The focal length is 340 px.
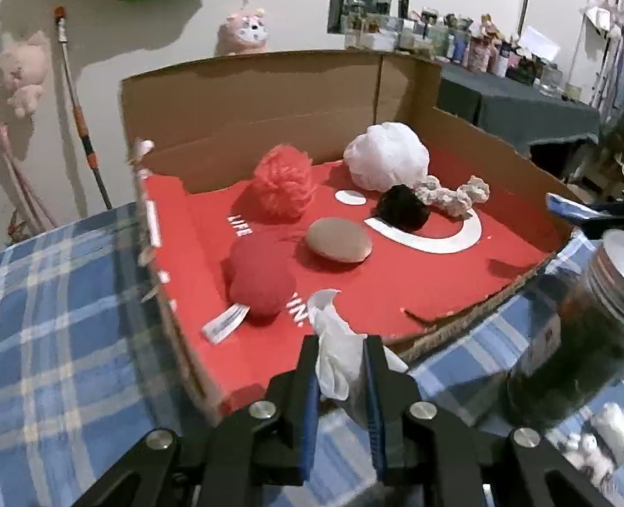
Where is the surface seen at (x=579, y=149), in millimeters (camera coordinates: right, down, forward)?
(1397, -564, 1335)

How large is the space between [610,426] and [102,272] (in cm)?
40.8

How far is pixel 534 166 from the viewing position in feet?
0.960

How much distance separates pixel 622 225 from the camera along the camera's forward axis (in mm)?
186

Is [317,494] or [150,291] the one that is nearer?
[317,494]

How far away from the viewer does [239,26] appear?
0.908 metres

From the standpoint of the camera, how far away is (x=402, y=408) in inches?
3.00

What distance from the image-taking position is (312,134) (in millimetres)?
371

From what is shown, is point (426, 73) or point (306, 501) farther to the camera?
point (426, 73)

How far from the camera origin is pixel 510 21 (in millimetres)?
1408

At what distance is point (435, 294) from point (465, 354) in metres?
0.055

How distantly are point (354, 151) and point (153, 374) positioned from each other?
0.896ft

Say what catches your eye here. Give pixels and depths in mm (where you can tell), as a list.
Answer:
- red pom-pom (283, 182): 288 mm
- white mesh pouf (387, 154)
- crumpled white cloth (337, 352): 116 mm
- blurred clear jar (595, 335)
- red cardboard box (451, 285): 256 mm

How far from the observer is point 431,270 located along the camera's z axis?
26.9cm

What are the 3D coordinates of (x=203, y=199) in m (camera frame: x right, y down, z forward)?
(-0.112, -0.055, 0.336)

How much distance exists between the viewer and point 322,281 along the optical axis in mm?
255

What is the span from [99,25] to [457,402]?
124.0 cm

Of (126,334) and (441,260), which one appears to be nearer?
(126,334)
